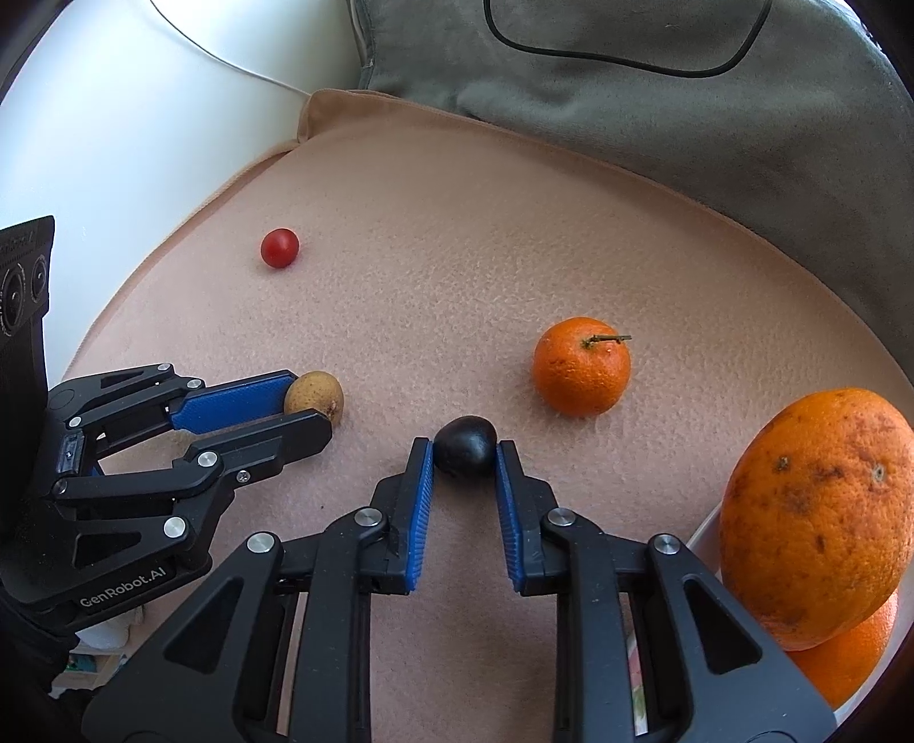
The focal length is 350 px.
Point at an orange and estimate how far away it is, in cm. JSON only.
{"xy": [582, 364], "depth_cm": 11.2}
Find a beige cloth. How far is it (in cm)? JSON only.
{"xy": [449, 236], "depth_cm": 18.7}
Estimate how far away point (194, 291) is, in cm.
19.5
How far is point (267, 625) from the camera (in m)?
0.05
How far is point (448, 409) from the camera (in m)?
0.14
